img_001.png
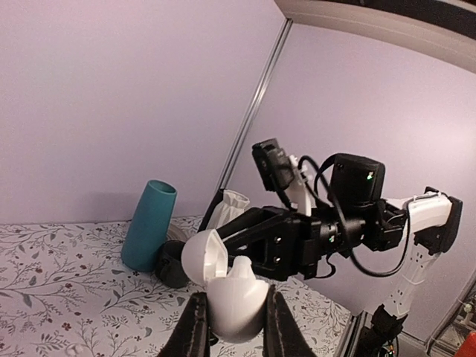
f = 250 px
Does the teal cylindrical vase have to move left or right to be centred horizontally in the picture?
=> right
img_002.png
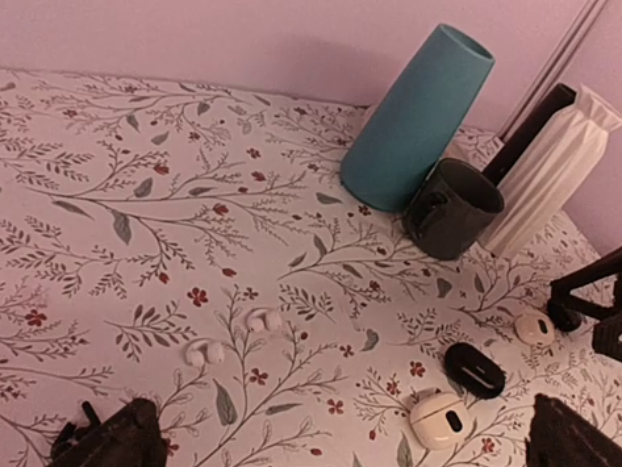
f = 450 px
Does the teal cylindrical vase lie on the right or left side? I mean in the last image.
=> right
